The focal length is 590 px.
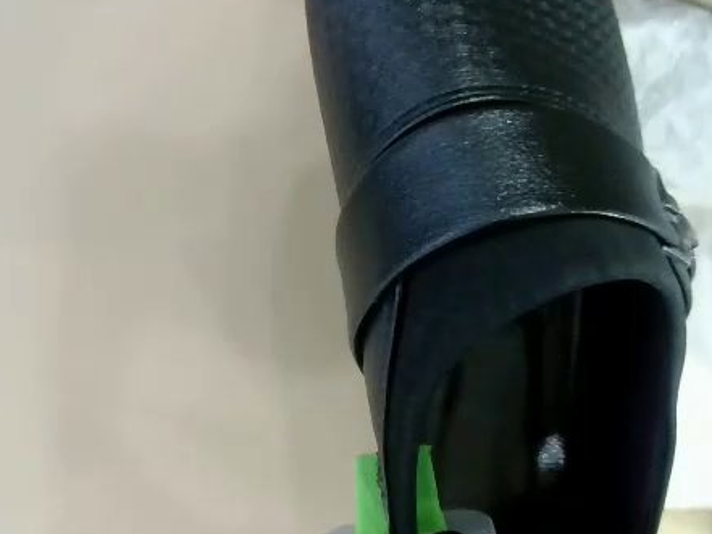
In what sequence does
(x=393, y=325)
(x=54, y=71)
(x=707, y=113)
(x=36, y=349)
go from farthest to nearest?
1. (x=36, y=349)
2. (x=54, y=71)
3. (x=707, y=113)
4. (x=393, y=325)

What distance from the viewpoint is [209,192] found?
1.211 ft

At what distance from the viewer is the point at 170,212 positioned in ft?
1.219

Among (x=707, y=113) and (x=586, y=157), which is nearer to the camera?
(x=586, y=157)

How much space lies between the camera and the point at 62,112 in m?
0.346

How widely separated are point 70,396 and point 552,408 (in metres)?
0.392

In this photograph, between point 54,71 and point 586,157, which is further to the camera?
point 54,71

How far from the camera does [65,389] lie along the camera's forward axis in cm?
41.0

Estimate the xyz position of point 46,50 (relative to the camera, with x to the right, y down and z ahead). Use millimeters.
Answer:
(-203, -145, 332)

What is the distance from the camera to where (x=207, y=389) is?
41.4 cm

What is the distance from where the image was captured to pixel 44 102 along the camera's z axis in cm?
34.2

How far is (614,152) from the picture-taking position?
0.319 feet

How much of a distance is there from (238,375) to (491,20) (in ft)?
1.146

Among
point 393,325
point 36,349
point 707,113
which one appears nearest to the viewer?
point 393,325

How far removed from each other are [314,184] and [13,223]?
0.709 feet

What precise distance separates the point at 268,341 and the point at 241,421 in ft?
0.235

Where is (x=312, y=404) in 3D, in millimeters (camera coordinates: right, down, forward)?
(-32, 100, 421)

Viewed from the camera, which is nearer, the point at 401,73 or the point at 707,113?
the point at 401,73

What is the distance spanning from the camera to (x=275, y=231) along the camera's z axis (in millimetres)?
380

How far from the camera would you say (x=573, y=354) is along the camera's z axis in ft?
0.417

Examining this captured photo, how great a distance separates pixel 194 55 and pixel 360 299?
0.294 m

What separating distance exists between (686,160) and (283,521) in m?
0.403

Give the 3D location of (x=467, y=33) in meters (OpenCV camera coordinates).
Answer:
(0.021, -0.044, 0.103)
